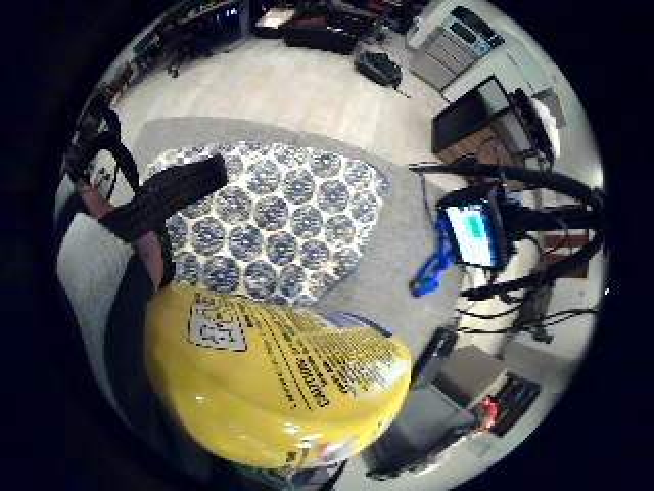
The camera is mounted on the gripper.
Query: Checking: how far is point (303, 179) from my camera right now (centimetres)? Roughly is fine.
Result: 17 centimetres.
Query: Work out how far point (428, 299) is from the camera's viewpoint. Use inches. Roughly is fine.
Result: 9 inches.
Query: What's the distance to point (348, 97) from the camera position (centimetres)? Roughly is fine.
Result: 78 centimetres.
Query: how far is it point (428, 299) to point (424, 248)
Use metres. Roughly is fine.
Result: 0.10 metres.
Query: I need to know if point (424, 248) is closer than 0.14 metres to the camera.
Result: Nope.
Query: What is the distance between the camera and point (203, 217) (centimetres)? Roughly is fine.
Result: 13 centimetres.
